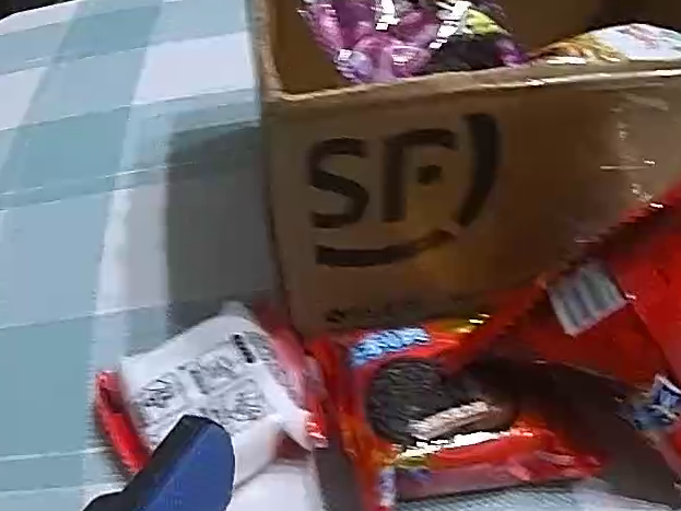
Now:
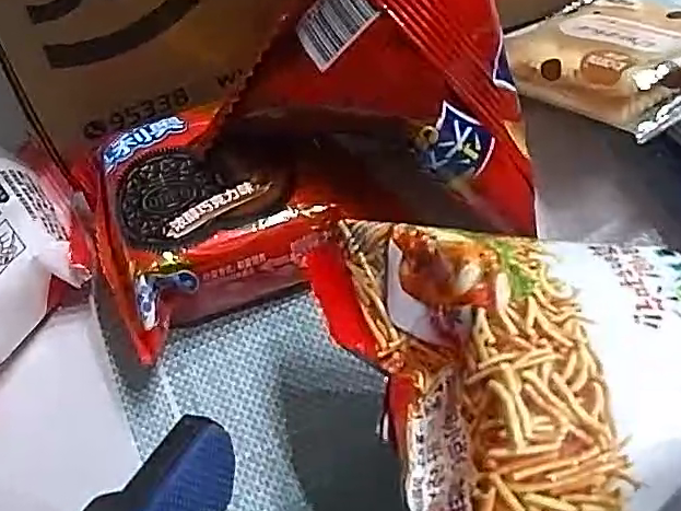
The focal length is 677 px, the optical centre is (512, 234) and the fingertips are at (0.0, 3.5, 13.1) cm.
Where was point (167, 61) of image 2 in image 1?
[412, 277]
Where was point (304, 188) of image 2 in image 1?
[525, 415]
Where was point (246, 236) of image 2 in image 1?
[478, 447]
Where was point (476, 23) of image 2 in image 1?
out of view
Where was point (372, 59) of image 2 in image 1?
[613, 334]
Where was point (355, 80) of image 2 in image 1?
[596, 348]
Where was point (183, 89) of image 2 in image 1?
[418, 299]
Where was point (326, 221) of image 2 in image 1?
[539, 443]
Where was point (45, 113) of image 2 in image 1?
[298, 295]
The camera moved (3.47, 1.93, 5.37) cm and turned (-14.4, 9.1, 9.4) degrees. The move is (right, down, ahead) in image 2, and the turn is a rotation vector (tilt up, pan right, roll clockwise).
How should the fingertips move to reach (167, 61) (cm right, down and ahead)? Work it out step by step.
Match in image 1: (412, 277)
Lens distortion: too large to triangulate
Depth by eye ≈ 19.9 cm
Right of the camera ≈ -11.5 cm
Down from the camera ≈ -5.7 cm
Offset = (right, down, depth) - fingertips = (-11.5, -5.7, 19.9) - (0.0, 3.5, 13.1) = (-11.5, -9.2, 6.8) cm
Between the fingers? no
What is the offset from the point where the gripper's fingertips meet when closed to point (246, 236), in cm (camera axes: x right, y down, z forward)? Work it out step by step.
Match in image 1: (478, 447)
Lens distortion: too large to triangulate
Depth by eye ≈ 18.4 cm
Right of the camera ≈ -7.7 cm
Down from the camera ≈ 0.1 cm
Offset = (right, down, depth) - fingertips = (-7.7, 0.1, 18.4) - (0.0, 3.5, 13.1) = (-7.7, -3.4, 5.3) cm
Between the fingers? no
